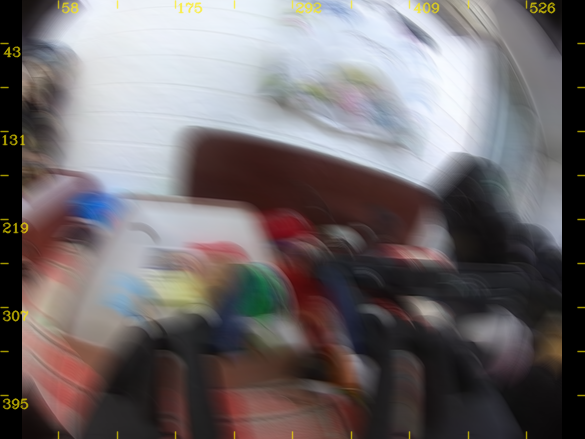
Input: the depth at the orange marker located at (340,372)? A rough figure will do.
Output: ~0.21 m
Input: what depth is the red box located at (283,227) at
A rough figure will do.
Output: ~0.45 m
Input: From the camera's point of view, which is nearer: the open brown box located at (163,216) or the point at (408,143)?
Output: the open brown box located at (163,216)
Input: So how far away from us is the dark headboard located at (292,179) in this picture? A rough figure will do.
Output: ~0.51 m
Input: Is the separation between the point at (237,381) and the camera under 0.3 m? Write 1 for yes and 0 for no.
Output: 1
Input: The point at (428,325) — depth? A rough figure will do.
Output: ~0.06 m
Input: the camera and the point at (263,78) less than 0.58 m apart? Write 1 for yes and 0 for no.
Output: 1
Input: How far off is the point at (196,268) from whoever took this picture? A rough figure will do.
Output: ~0.34 m
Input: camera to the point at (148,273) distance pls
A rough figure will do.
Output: ~0.29 m
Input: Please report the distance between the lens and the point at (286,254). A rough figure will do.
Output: ~0.41 m
